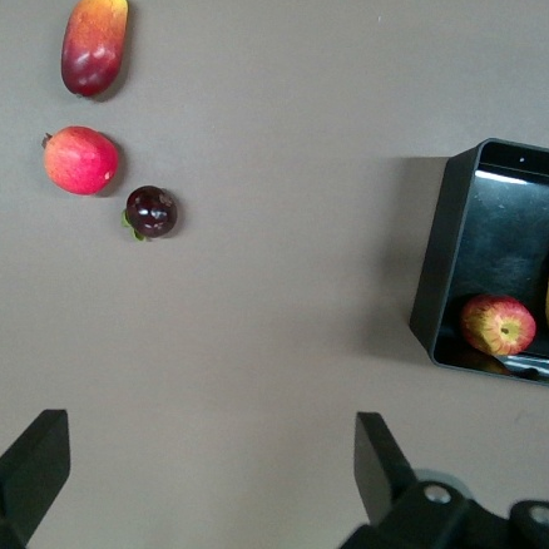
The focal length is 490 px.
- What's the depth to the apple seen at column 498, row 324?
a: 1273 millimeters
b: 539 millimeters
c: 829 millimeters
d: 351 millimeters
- b
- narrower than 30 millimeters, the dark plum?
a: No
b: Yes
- a
